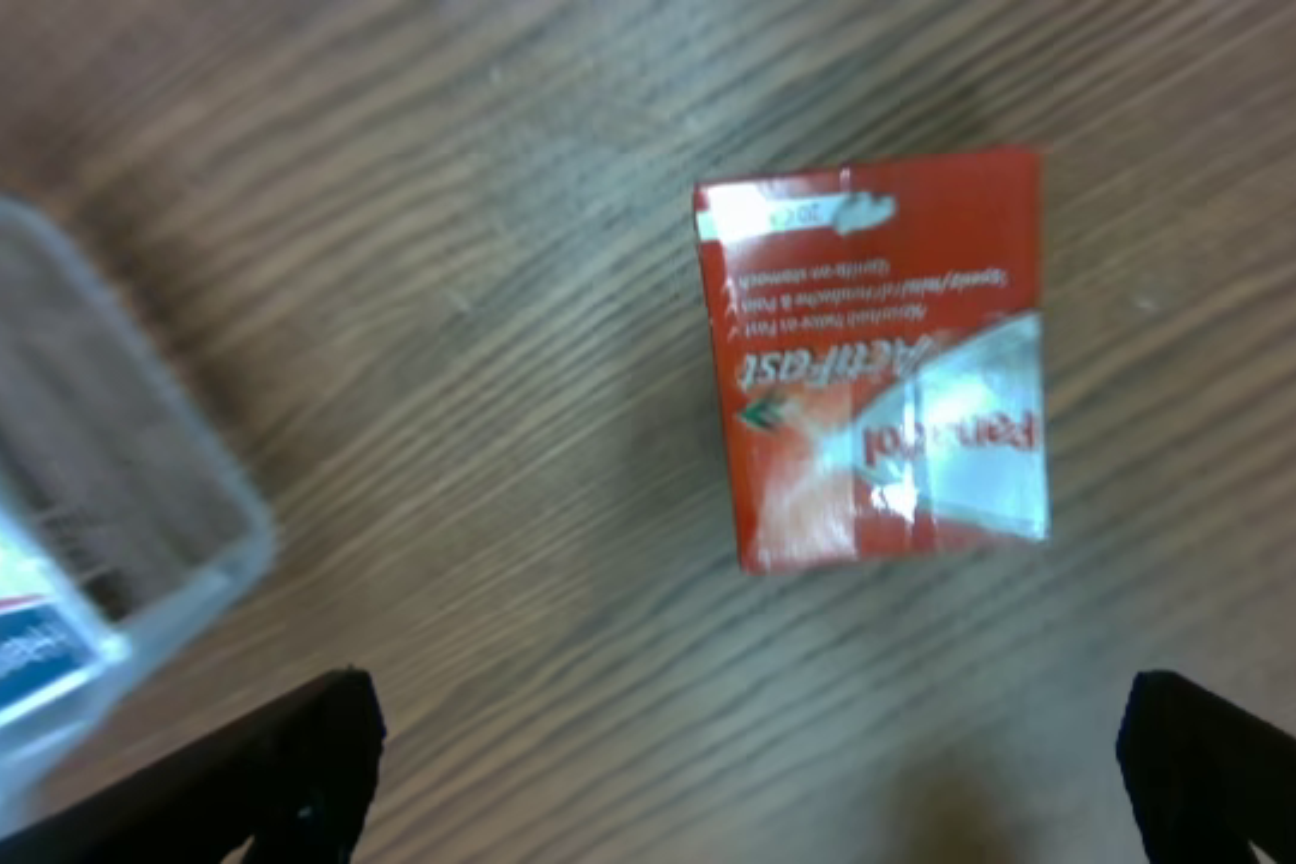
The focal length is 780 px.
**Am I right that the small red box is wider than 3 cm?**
Yes.

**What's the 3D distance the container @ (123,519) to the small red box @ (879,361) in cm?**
17.0

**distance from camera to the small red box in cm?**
16.3

